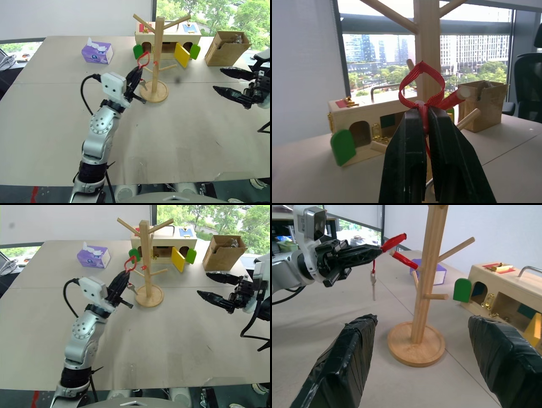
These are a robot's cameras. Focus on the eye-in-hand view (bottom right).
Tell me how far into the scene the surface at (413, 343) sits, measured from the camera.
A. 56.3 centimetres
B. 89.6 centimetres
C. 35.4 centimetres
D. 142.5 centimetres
C
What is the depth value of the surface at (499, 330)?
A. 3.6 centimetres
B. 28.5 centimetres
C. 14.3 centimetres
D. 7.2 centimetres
D
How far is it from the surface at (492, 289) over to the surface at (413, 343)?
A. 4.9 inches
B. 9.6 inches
B
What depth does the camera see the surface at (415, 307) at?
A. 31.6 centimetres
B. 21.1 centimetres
A
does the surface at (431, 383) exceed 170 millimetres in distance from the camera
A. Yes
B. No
A
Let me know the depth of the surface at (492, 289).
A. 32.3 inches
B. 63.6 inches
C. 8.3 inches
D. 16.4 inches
D
